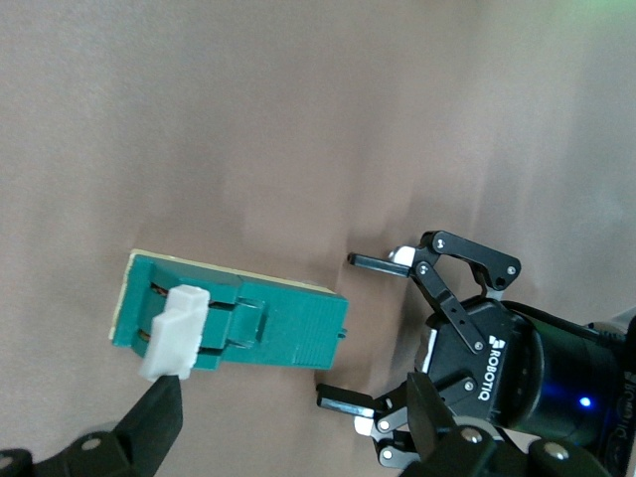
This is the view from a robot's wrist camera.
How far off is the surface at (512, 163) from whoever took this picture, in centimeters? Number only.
31.7

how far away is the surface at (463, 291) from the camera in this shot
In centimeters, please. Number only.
31.1

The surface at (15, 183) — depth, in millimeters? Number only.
173

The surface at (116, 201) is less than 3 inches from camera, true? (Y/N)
N

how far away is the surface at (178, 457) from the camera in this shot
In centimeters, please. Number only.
22.1

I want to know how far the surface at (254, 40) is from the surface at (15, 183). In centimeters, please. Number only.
13.9

